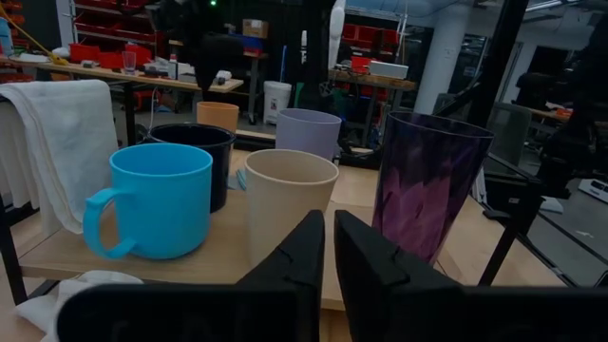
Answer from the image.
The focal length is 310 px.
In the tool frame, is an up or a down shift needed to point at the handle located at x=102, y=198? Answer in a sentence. In the gripper's frame, pointing straight at the handle located at x=102, y=198 requires the gripper to move down.
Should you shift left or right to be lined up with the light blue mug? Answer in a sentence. Relative to my fingers, the light blue mug is on my left.
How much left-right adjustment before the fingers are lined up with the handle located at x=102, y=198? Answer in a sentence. The lateral shift required before the jaws line up with the handle located at x=102, y=198 is 16.4 cm left.
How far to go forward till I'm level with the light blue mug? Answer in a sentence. Along where the gripper points, the separation between its tips and the light blue mug is 13.5 cm.
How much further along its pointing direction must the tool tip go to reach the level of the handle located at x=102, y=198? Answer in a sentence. The gripper's remaining advance to be level with the handle located at x=102, y=198 is 11.2 cm.
